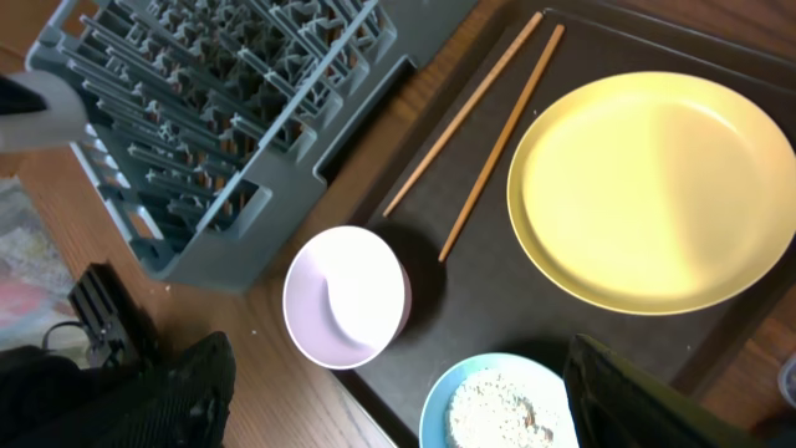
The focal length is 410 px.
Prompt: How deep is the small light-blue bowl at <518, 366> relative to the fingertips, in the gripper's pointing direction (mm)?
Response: 149 millimetres

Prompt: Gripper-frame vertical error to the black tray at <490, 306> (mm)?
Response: down by 132 millimetres

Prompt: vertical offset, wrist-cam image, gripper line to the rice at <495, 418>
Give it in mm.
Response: down by 187 millimetres

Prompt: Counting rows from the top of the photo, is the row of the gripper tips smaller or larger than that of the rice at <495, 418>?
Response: smaller

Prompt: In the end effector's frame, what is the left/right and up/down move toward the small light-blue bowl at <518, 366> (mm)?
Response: right by 88 millimetres / down by 143 millimetres

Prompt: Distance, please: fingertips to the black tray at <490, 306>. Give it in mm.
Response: 256 millimetres

